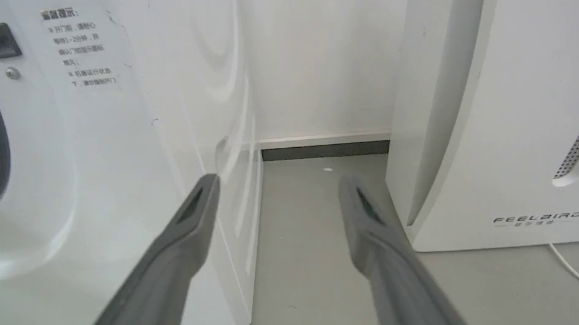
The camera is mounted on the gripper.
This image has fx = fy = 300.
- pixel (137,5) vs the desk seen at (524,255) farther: Not visible
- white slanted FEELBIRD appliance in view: Yes
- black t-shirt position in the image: Can't see any black t-shirt
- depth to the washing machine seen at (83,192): 242 mm
